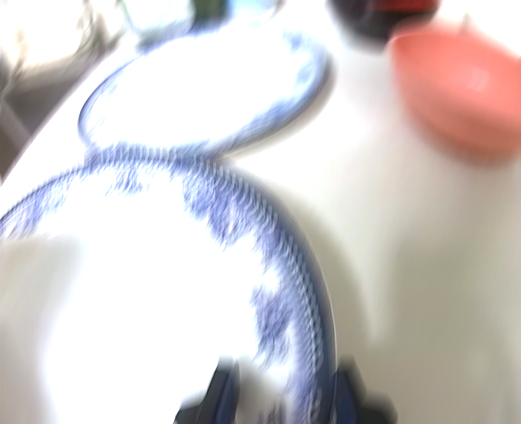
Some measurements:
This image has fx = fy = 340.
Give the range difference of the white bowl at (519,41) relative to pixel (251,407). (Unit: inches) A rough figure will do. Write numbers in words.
six inches
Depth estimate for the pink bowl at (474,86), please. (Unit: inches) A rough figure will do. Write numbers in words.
nine inches
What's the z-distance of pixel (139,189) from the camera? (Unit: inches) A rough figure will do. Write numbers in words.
six inches
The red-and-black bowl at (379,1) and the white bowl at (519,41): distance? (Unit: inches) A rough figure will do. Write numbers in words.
seven inches
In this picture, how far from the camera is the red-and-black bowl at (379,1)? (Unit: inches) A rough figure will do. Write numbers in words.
nine inches
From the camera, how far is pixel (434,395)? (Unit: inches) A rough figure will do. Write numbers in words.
five inches
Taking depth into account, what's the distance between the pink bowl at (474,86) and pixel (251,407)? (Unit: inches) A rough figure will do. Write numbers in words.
ten inches
